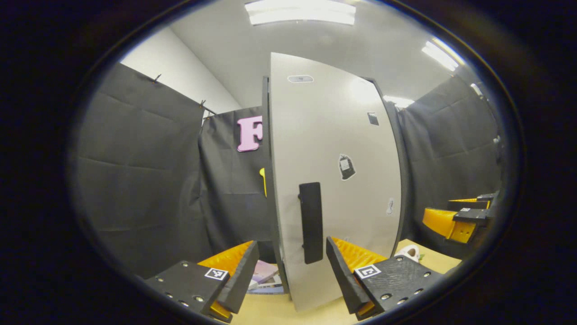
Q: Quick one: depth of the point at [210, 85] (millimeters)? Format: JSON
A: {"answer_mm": 1724}
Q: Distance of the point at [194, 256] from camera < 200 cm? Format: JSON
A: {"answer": true}
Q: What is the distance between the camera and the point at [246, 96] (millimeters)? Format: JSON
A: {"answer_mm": 2612}
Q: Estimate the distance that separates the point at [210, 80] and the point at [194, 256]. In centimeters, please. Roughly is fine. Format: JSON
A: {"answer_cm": 257}
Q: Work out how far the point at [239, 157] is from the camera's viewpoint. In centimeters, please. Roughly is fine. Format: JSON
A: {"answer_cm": 109}
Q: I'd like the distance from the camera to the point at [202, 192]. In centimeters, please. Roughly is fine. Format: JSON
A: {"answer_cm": 96}
